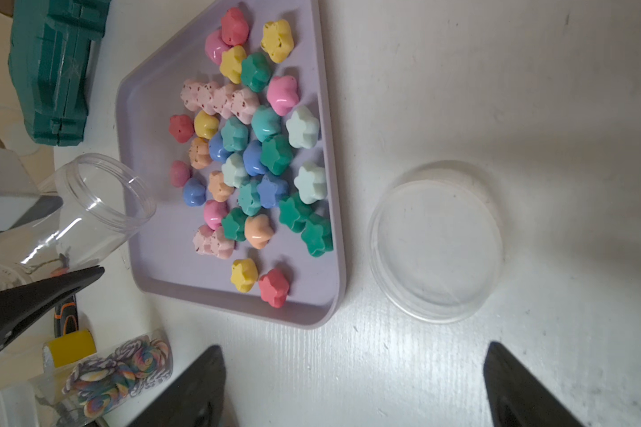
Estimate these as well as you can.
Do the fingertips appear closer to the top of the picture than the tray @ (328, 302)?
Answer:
No.
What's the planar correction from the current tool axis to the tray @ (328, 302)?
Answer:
Shift 13 millimeters to the left and 59 millimeters down.
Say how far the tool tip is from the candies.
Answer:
That's about 156 millimeters.
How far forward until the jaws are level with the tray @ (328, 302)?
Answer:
The tray: 82 millimeters.
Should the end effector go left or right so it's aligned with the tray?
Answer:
That's left.
